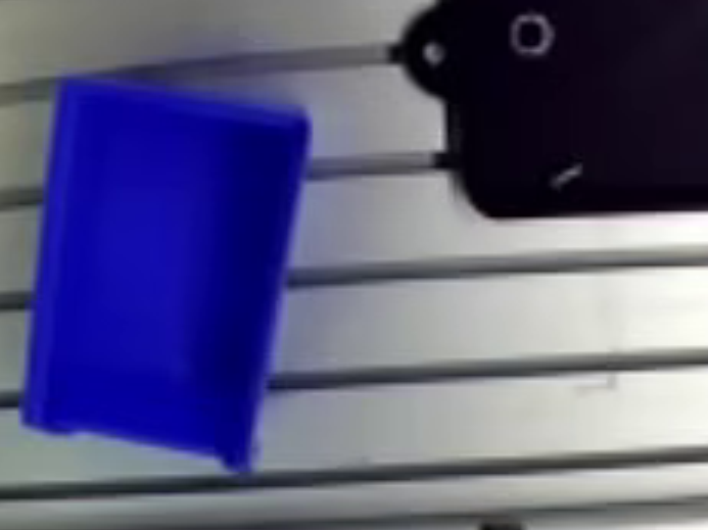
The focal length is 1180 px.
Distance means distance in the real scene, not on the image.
What's the distance between the spot at pixel (x=605, y=268) and the spot at pixel (x=565, y=473)?

104 mm

What's the distance between the spot at pixel (x=577, y=476) and the spot at pixel (x=494, y=136)?

173 mm

What's the distance between the spot at pixel (x=504, y=130) and the spot at pixel (x=697, y=363)?

149 mm

distance from camera to the spot at pixel (x=697, y=363)?

549 mm

What's the z-distance of the spot at pixel (x=160, y=117) from the camera?

528 mm

is the spot at pixel (x=577, y=476) further away than 1000 mm from cam

no

Compute the depth of the spot at pixel (x=504, y=130) in camera coordinates.

516 mm

